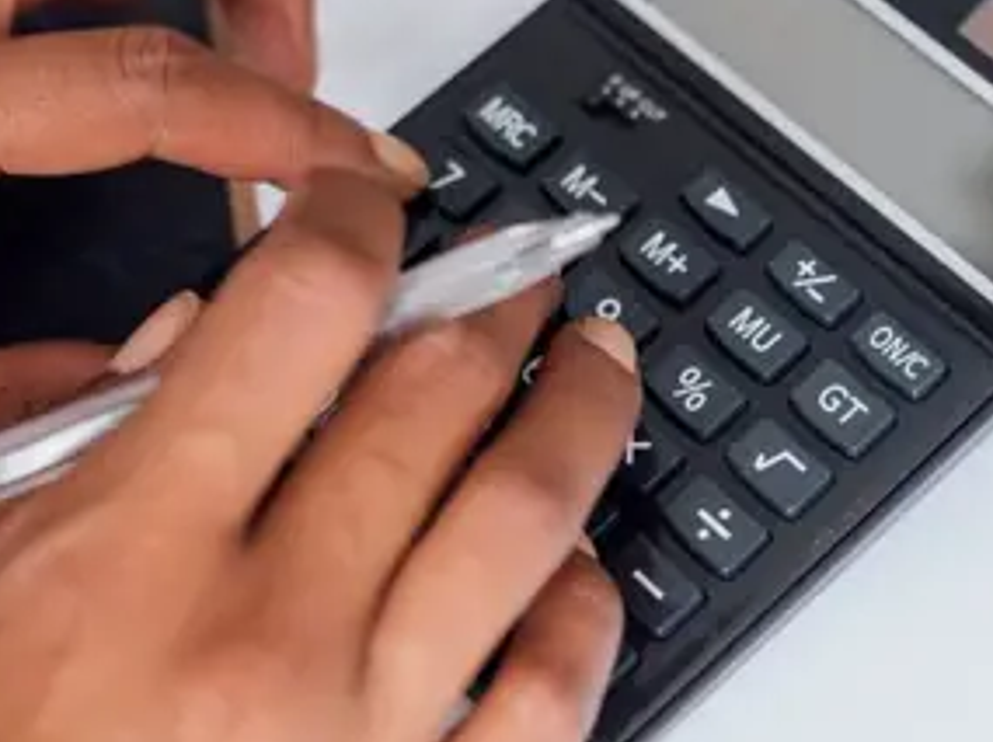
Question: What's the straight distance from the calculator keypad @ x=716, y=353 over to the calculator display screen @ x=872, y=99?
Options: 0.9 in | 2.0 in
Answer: 2.0 in

